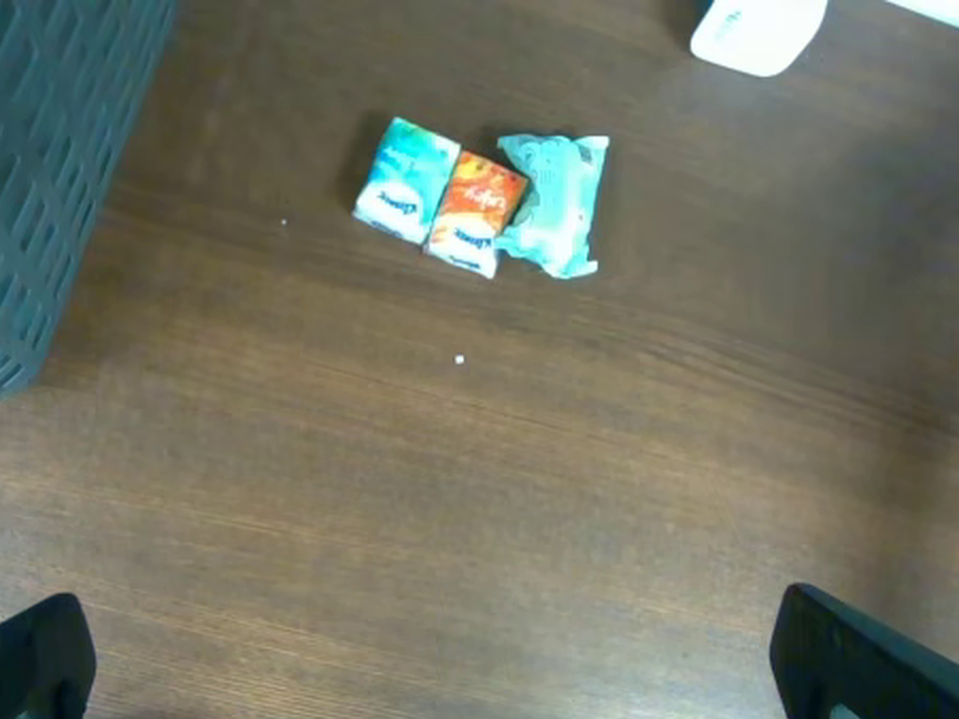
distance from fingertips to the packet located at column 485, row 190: 41 centimetres
